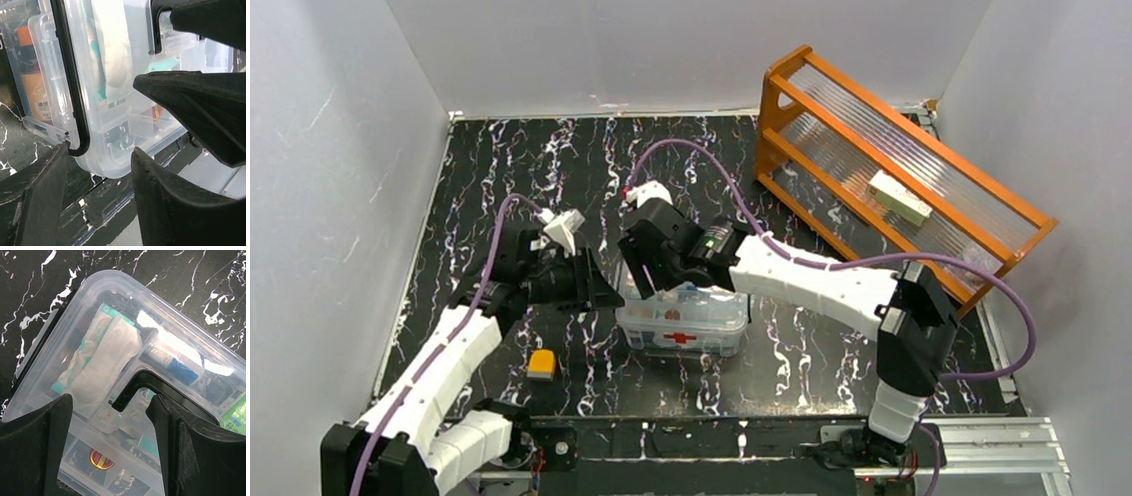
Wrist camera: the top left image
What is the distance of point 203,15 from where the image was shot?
0.166 m

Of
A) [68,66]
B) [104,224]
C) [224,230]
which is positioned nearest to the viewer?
[224,230]

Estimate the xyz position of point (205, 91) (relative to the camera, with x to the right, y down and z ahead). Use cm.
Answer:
(4.0, -1.6, 11.8)

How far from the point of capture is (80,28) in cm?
12.6

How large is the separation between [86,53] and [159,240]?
10.0 cm

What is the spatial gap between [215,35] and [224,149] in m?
0.086

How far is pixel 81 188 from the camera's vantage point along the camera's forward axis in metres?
0.327

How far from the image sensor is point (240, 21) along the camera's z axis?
0.159m

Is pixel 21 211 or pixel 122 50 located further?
pixel 122 50

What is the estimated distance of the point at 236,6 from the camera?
152mm

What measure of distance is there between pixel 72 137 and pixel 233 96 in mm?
94

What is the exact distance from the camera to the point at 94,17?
0.471 ft

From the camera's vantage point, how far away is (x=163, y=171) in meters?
0.098

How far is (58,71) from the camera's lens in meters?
0.131

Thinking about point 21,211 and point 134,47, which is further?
point 134,47

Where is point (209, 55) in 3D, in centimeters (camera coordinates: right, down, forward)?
(8.6, -6.8, 24.3)

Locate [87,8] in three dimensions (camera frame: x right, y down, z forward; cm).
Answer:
(-2.1, -6.9, 13.7)

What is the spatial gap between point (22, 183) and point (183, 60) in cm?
17.4

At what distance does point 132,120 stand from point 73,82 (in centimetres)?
6.7

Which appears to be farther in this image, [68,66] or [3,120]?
[3,120]

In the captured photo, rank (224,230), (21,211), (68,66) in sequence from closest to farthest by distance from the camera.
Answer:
(224,230), (21,211), (68,66)

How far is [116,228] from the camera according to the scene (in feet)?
1.320

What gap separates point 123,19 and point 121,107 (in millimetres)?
61
